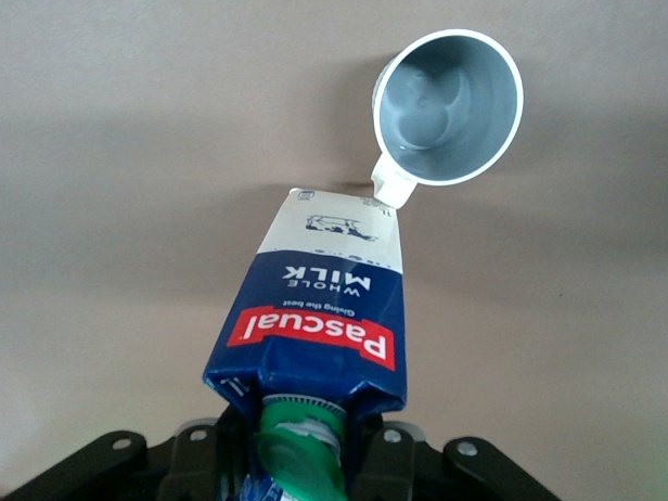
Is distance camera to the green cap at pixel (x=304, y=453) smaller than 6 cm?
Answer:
no
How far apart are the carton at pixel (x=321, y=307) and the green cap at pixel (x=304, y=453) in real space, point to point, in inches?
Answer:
around 2.1 in
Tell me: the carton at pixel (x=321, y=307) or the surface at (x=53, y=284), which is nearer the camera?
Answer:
the carton at pixel (x=321, y=307)
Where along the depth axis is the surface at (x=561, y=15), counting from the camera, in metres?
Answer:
around 0.295 m
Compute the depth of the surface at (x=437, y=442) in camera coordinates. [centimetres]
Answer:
around 45.2 cm
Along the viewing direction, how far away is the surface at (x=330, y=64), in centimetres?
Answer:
around 31.4 cm
